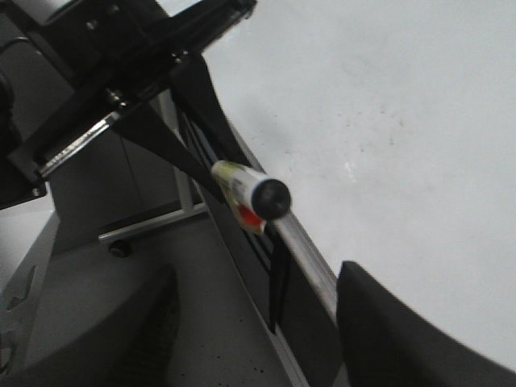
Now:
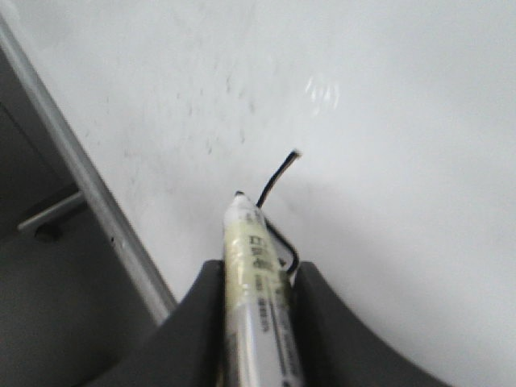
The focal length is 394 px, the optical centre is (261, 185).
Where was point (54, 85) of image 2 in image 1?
[231, 103]
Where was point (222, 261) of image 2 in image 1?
on the gripper
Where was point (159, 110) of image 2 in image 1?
[322, 123]
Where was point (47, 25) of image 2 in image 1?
[233, 63]
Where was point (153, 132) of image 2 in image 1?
[314, 137]
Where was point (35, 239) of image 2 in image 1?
[108, 252]
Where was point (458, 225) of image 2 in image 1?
out of view
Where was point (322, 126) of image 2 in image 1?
[456, 137]
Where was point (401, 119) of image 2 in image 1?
out of view
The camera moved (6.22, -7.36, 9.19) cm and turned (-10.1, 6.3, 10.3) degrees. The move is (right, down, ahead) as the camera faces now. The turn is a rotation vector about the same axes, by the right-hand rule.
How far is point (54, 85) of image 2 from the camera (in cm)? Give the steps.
In image 1: (231, 103)
Lens distortion: small
With the camera's turn undone = (231, 103) rotated by (10.1, -6.3, -10.3) degrees = (162, 37)
Shift in x = 162 - 54 = 108 px
Pixels from centre = 162 - 261 = -99 px
Depth = (focal length × move right - pixels from centre × move ahead) / shift = (394 × 6.22 - (-99) × 9.19) / 108 = (2450.68 - (-909.81)) / 108 = 3360.49 / 108 = 31.1 cm
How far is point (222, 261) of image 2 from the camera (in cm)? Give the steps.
In image 1: it moves with the camera, so can't triangulate
Depth ≈ 11.1 cm
